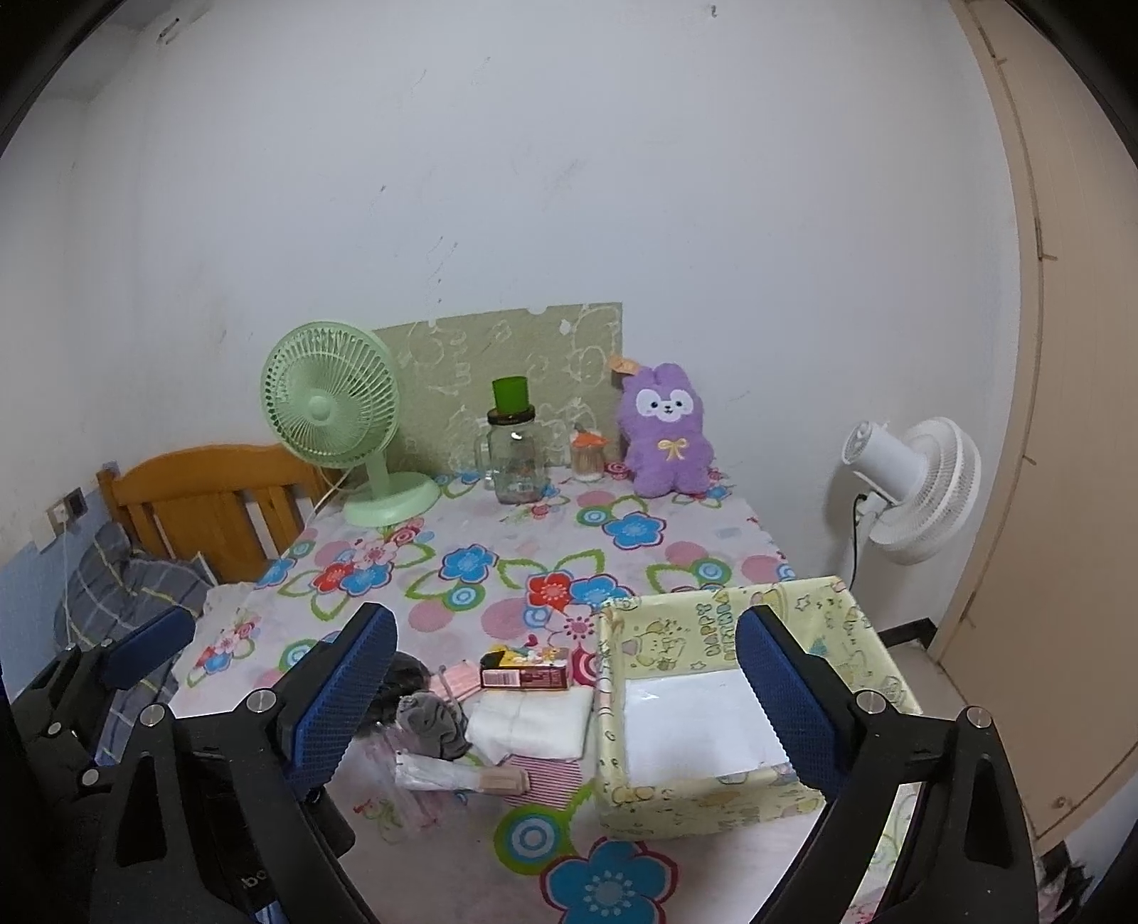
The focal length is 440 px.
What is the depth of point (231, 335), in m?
0.659
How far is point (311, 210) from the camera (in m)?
0.573
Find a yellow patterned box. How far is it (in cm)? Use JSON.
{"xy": [669, 633], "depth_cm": 31.1}
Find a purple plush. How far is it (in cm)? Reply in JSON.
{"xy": [661, 412], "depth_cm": 64.7}
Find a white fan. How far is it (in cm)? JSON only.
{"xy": [922, 476], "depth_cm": 57.8}
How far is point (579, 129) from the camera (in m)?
0.539
